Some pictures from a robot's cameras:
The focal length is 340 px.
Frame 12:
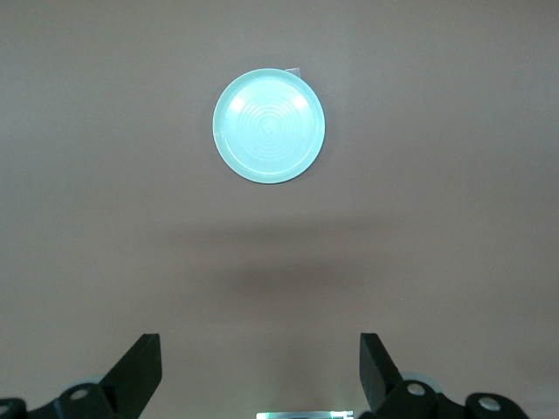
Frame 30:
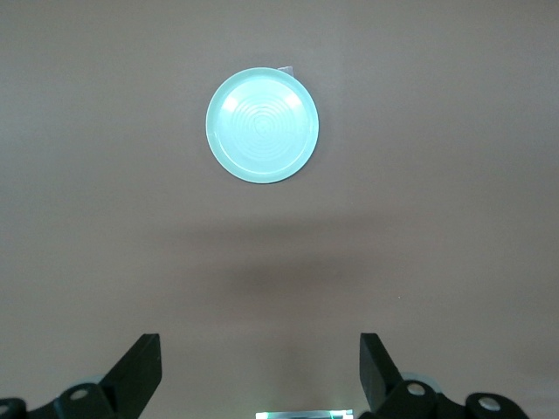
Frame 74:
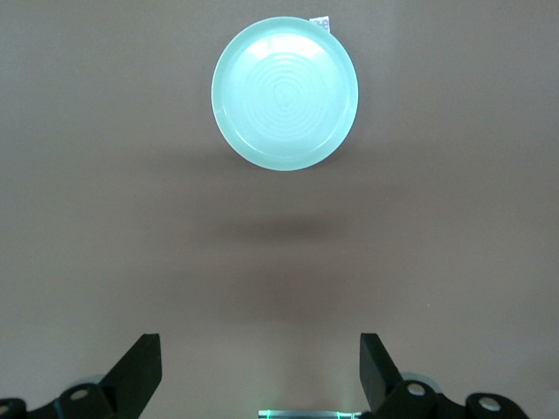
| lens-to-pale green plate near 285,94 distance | 43.5 centimetres |
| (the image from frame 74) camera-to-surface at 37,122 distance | 45.1 centimetres |
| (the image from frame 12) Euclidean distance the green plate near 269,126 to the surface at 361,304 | 36.2 centimetres |
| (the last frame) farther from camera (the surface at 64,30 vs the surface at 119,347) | the surface at 119,347 |
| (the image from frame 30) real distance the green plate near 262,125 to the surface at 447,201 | 34.6 centimetres |
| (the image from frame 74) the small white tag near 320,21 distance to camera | 40.7 centimetres |
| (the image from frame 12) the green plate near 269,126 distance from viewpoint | 56.8 centimetres |
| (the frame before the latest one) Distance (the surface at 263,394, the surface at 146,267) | 33.6 centimetres |
